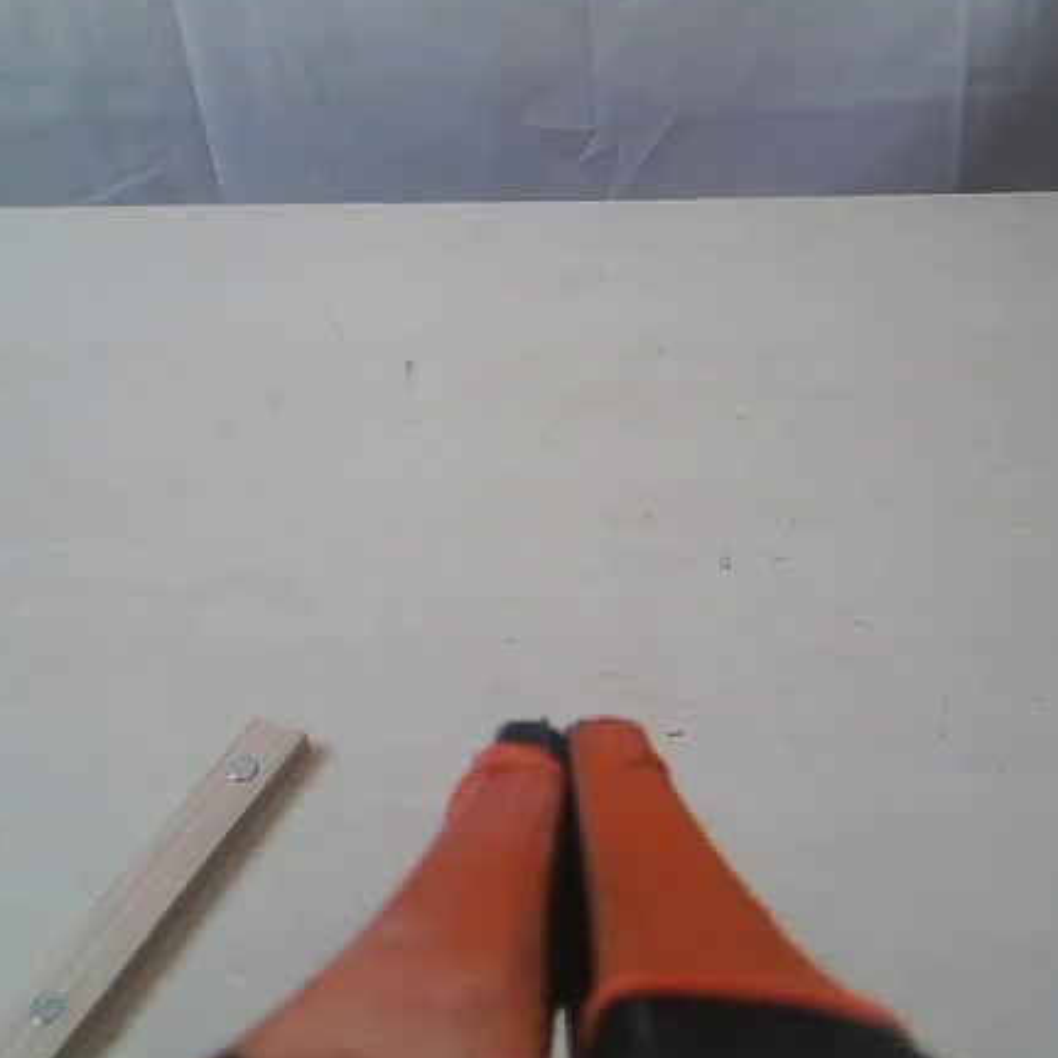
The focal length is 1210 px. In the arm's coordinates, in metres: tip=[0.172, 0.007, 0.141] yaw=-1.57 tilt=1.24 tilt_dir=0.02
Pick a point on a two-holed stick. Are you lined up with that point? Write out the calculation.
Two-holed stick: pixel (143, 904)
Where the gripper would land, going straight down: below the picture
Offset right in the picture ≈ -0.113 m
Offset up in the picture ≈ 0.097 m
Picture right, in the arm's axes = (cos(yaw), sin(yaw)) = (cos(-1.57), sin(-1.57)) = (0.001, -1.000)
Picture up, in the arm's axes = (-sin(yaw), cos(yaw)) = (1.000, 0.001)
Move = offset right * picture right + offset up * picture up = -0.113 * (0.001, -1.000) + 0.097 * (1.000, 0.001) = (0.097, 0.113) m
Target = tip + move = (0.172, 0.007) + (0.097, 0.113) = (0.269, 0.120) m
Length of the move = sqrt(0.097^2 + 0.113^2) = 0.149 m
Lined up (within 0.02 m)? 0.149 >= 0.02, so no
